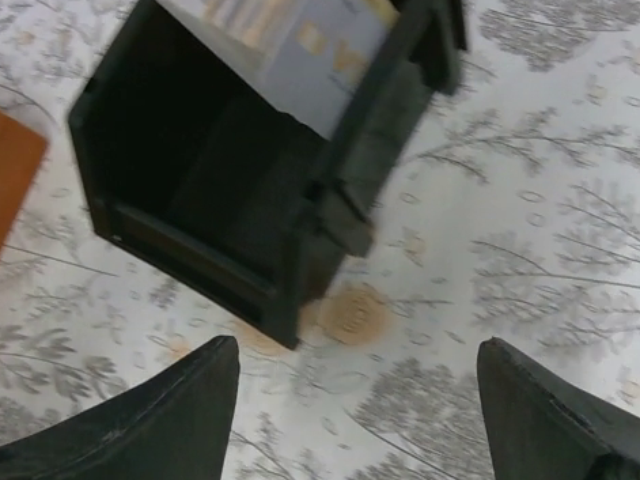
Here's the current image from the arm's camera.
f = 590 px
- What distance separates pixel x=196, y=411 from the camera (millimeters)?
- 113 millimeters
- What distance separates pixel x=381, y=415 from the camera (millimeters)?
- 256 millimeters
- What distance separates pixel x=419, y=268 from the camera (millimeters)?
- 269 millimeters
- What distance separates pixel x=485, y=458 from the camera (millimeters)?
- 237 millimeters
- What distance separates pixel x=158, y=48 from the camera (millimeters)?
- 265 millimeters
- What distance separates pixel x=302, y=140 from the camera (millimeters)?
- 303 millimeters
